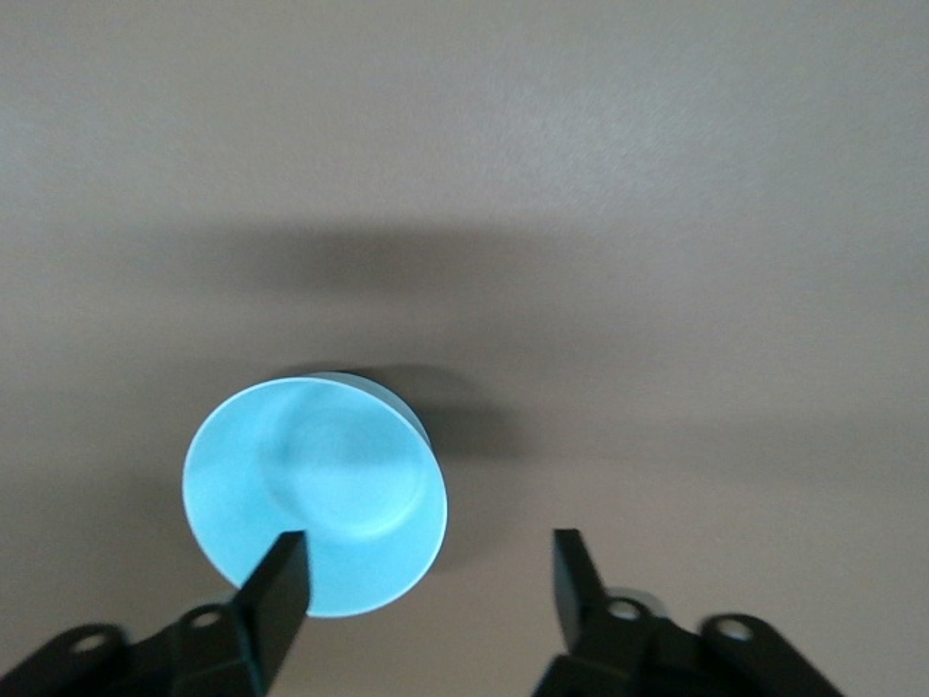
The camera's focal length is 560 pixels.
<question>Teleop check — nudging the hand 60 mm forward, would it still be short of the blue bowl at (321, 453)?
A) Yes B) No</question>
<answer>A</answer>
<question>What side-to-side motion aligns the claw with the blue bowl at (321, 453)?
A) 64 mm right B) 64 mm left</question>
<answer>B</answer>
